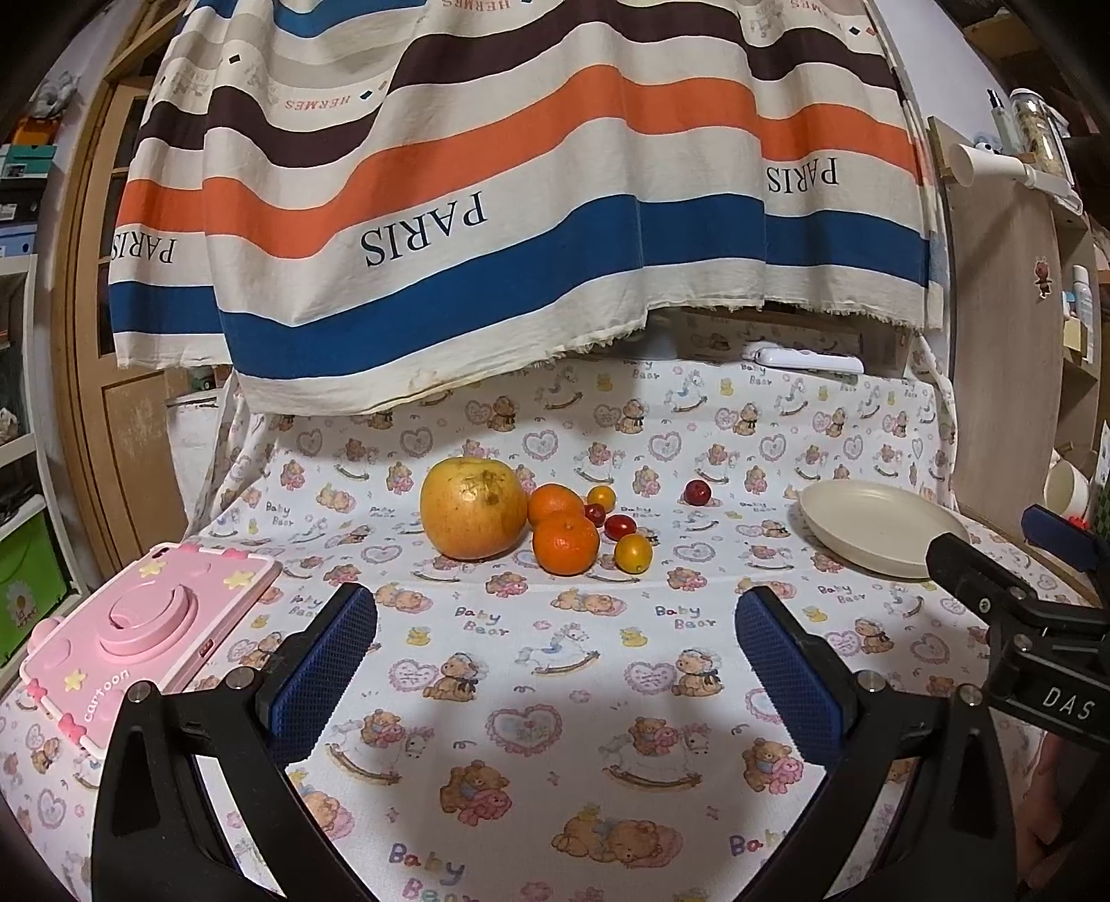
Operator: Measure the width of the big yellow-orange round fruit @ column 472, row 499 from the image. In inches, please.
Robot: I'd estimate 3.3 in.
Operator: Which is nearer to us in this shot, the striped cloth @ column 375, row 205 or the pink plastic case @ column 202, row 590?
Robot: That's the pink plastic case.
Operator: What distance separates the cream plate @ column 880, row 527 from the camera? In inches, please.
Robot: It's about 12.9 in away.
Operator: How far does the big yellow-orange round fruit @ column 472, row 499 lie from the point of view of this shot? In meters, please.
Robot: Maybe 0.304 m.
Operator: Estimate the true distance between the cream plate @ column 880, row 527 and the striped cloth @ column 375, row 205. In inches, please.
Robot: ~22.3 in
